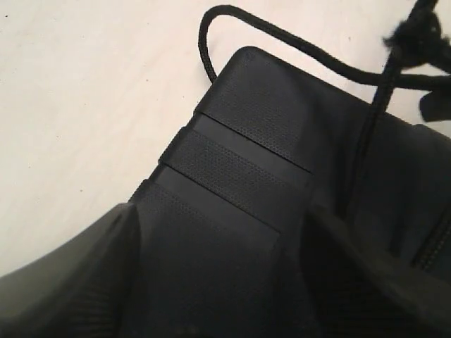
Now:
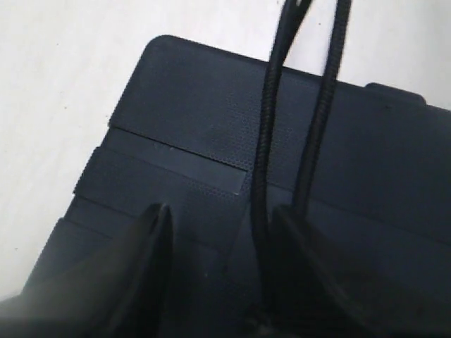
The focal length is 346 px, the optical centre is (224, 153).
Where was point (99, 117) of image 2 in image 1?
[175, 95]
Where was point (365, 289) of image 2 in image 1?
on the gripper
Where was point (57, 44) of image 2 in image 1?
[149, 22]
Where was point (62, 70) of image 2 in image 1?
[149, 46]
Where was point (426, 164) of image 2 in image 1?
out of view
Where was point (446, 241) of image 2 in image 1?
out of view
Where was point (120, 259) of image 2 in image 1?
on the gripper
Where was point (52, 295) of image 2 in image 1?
on the gripper
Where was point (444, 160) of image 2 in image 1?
out of view
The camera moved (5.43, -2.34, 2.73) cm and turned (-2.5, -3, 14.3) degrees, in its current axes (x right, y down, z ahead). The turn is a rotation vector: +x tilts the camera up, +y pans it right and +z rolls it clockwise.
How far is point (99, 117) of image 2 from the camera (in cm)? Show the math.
In image 1: (175, 95)
Lens distortion: small
Without the rotation = (175, 95) rotated by (2.5, 3, -14.3) degrees = (178, 92)
Parallax in x = 178 - 99 = 79 px
Pixels from centre = 178 - 224 = -46 px
Depth = (focal length * move right - pixels from centre * move ahead) / parallax = (346 * 5.43 - (-46) * 2.73) / 79 = (1878.78 - (-125.58)) / 79 = 2004.36 / 79 = 25.4 cm
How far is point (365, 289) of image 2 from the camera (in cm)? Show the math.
In image 1: it moves with the camera, so can't triangulate
Estimated depth ~ 6.7 cm
